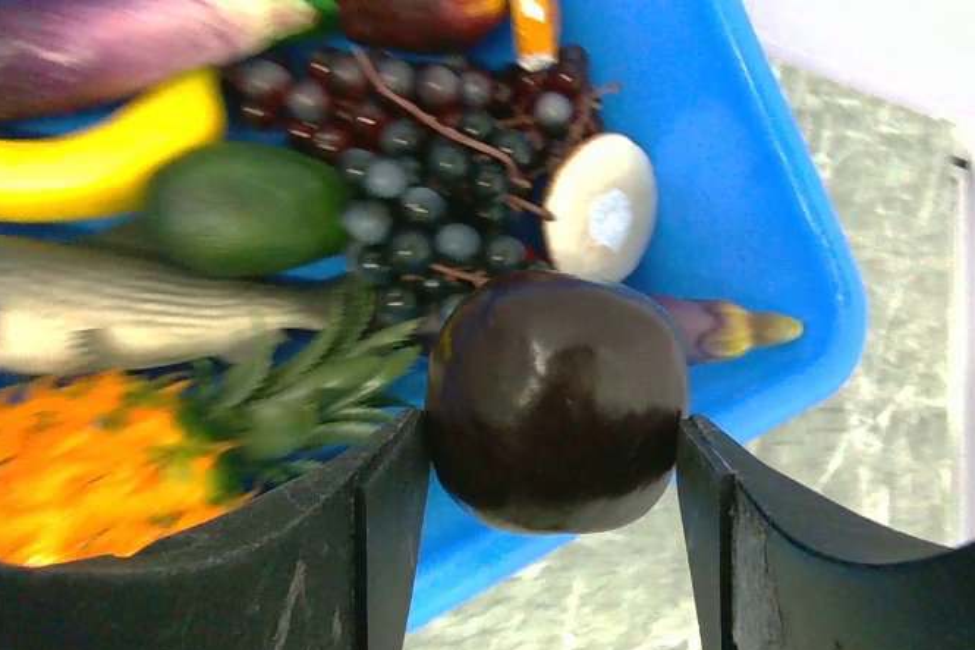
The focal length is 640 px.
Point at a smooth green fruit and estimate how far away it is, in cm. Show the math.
Pixel: (247, 201)
Edge pixels: (245, 143), (245, 276)
Size in the image = 276 − 143 = 133 px
Physical size ≈ 5.6 cm
Distance from the camera = focal length × physical size / size in the image = 640 × 5.6 / 133 = 26.9 cm
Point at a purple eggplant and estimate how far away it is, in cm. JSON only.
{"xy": [49, 57], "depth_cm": 24.2}
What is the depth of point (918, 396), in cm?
44.9
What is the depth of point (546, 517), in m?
0.132
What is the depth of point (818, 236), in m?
0.276
